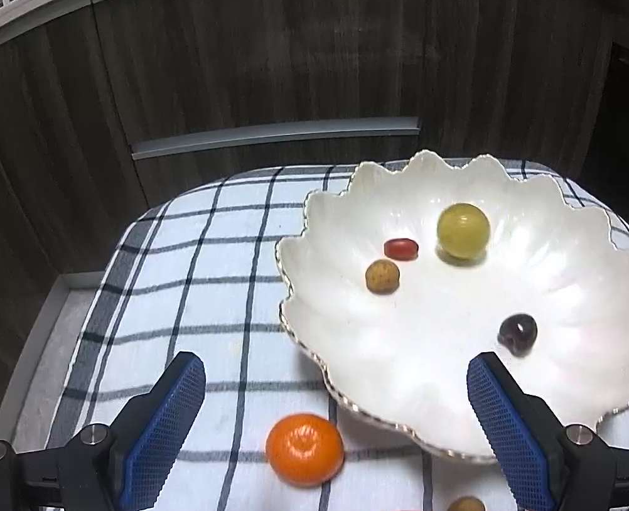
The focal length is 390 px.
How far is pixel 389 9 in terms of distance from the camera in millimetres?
549

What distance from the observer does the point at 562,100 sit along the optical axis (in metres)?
0.644

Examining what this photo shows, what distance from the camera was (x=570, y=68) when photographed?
591 mm

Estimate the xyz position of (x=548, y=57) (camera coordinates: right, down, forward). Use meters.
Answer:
(0.456, -0.392, 0.582)

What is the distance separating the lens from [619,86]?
0.519m

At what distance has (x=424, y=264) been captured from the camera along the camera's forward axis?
0.328m

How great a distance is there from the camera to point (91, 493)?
0.179 ft

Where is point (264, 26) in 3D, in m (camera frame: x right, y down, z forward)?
(-0.090, -0.388, 0.570)

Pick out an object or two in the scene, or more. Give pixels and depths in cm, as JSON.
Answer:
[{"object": "white scalloped dish", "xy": [559, 279], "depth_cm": 28.8}, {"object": "yellow-green round fruit", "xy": [462, 230], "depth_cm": 30.1}, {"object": "dark cherry", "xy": [518, 333], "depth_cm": 24.3}, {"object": "small red tomato", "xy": [399, 248], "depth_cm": 32.7}, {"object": "tan longan", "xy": [382, 277], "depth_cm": 29.5}, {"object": "checked cloth", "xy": [190, 302], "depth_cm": 31.8}]

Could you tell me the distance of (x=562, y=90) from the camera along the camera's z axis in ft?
2.059

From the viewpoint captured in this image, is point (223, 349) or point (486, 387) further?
point (223, 349)

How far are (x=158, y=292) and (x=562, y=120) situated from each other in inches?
32.63

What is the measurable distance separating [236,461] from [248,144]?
0.614 meters

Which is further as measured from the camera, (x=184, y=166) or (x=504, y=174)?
(x=184, y=166)

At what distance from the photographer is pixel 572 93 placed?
24.77 inches

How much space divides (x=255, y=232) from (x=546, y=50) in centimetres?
66.0

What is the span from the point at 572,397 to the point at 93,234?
0.991 metres

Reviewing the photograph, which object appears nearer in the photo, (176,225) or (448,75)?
(176,225)
